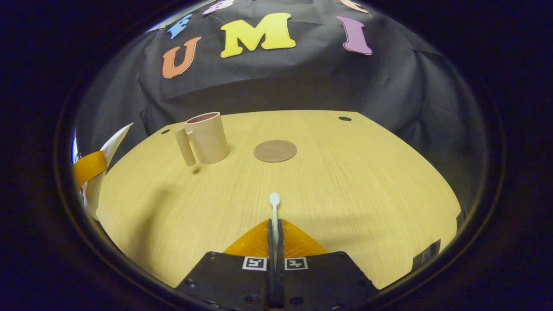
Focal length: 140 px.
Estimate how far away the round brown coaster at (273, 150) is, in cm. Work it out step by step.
Real span ~ 9.5 cm
Edges: (253, 151), (296, 151)
Span in the image = 296 - 253 = 43 px
Depth = focal length * real span / span in the image = 140 * 9.5 / 43 = 30.9 cm
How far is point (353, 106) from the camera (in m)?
0.548
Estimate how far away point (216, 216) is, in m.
0.158
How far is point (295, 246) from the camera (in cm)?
8.8
